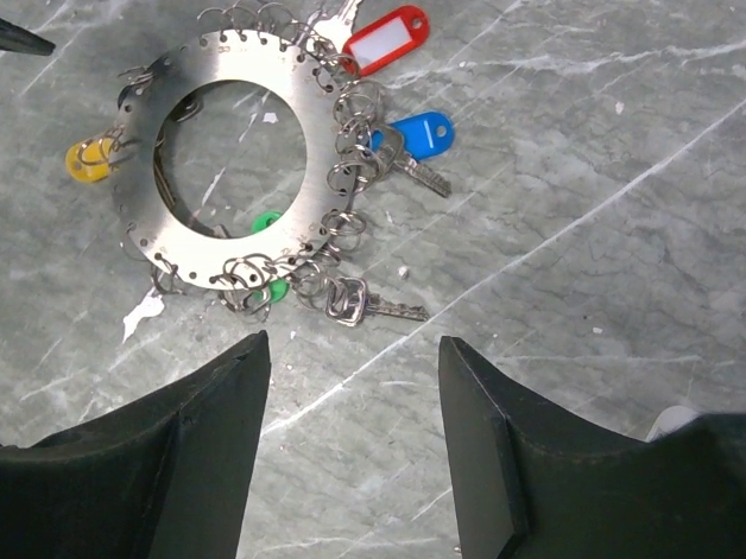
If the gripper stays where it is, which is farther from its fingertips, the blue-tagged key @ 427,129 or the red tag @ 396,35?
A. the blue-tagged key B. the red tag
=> B
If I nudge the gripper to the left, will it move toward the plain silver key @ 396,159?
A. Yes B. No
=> B
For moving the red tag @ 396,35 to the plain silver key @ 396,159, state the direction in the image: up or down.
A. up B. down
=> B
